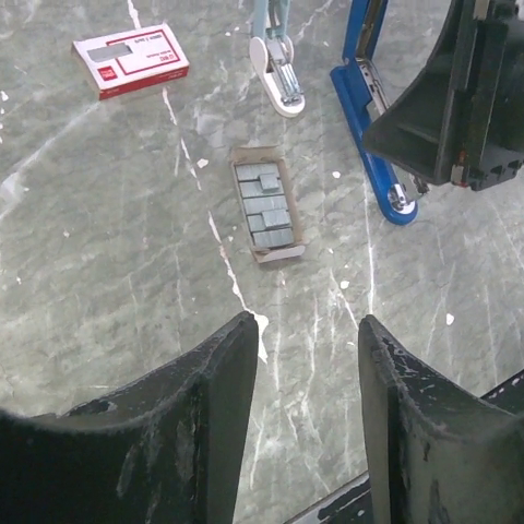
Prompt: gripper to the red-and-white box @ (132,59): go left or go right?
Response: left

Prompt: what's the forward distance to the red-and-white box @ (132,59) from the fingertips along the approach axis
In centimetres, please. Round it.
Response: 24 cm

